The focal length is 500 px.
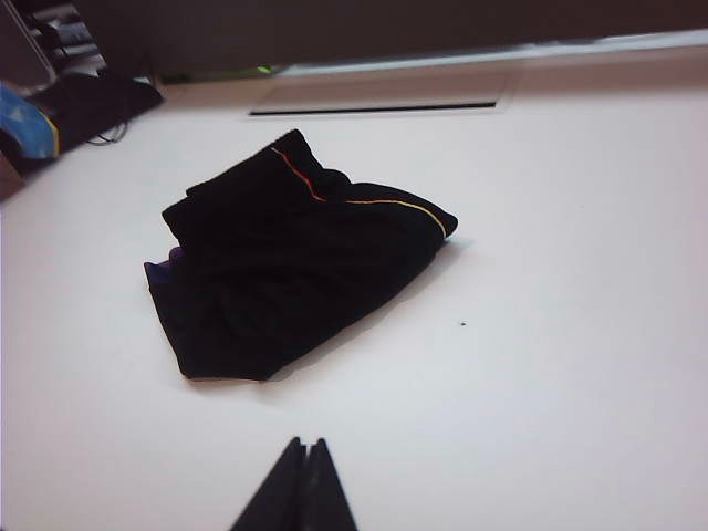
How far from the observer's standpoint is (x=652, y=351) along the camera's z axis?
1.007ft

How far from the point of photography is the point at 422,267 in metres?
0.400

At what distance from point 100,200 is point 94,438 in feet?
1.281

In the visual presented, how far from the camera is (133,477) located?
0.326 m

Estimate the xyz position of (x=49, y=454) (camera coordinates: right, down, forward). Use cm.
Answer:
(-22.0, 13.5, 35.7)

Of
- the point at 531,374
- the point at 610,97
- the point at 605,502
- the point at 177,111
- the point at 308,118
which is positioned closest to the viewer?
the point at 605,502

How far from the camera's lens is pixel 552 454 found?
274mm

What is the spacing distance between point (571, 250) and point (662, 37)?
41.5 centimetres

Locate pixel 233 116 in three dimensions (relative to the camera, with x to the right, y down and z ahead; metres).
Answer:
(-0.192, -0.224, 0.767)

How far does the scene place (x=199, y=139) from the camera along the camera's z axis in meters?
0.729

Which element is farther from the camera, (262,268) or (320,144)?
(320,144)

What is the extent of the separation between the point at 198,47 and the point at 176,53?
6.0 cm

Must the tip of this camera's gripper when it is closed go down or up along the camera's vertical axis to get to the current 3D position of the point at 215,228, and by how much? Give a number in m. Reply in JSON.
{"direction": "up", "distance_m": 0.067}

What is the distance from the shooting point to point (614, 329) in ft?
1.067

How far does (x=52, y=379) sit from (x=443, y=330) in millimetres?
321

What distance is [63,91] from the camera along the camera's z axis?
0.984 m

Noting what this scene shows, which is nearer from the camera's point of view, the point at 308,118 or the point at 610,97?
the point at 610,97

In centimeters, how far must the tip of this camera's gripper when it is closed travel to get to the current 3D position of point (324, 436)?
23.1

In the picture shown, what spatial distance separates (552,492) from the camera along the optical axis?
25.9cm

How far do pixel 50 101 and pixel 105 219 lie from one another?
0.508m

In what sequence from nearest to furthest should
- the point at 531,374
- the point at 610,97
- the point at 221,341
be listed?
the point at 531,374
the point at 221,341
the point at 610,97

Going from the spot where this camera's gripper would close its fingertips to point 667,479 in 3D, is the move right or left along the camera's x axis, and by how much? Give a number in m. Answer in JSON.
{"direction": "right", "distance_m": 0.162}

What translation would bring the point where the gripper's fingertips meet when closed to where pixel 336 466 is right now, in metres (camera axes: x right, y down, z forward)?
(-0.005, 0.083, 0.203)

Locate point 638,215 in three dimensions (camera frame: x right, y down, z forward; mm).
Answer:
(220, -38, 399)

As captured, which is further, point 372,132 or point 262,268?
point 372,132

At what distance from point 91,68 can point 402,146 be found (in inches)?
36.65

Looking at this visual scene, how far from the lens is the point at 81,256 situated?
0.559 m
